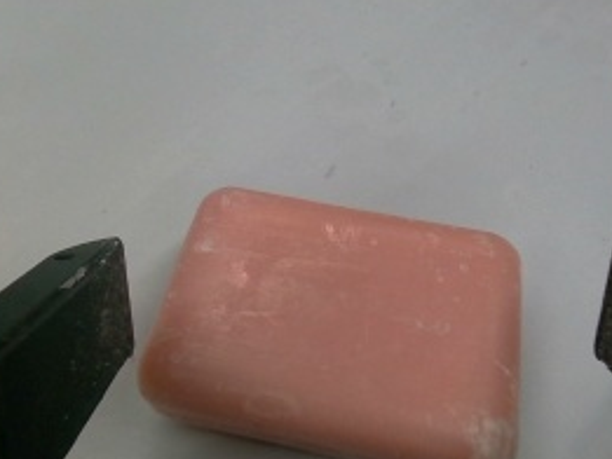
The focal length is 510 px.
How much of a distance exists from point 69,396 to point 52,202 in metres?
0.095

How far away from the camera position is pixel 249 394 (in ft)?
0.327

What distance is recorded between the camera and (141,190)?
0.509 feet

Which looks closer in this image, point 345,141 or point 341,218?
point 341,218

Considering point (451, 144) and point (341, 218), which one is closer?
point (341, 218)

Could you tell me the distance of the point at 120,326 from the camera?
0.297 feet

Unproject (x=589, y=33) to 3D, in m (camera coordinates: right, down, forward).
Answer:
(0.109, -0.075, 0.193)

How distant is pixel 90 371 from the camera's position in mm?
80

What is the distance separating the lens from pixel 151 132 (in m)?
0.167

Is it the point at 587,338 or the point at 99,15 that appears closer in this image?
the point at 587,338

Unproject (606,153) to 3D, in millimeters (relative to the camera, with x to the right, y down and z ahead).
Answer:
(97, -25, 163)

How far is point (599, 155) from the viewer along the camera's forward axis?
162 millimetres

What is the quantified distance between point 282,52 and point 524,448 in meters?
0.147

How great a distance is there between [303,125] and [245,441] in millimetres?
99

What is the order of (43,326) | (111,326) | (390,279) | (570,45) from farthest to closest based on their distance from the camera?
(570,45), (390,279), (111,326), (43,326)

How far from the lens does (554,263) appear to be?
143 mm

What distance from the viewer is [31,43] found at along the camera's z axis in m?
0.188

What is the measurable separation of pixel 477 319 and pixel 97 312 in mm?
74

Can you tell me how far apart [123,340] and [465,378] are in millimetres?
66

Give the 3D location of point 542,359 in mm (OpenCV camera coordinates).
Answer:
(61, 33, 129)

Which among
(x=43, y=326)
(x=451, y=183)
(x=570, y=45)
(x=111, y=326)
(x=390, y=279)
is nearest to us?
(x=43, y=326)

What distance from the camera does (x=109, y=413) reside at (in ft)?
0.401

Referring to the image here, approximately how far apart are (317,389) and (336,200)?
0.220 ft
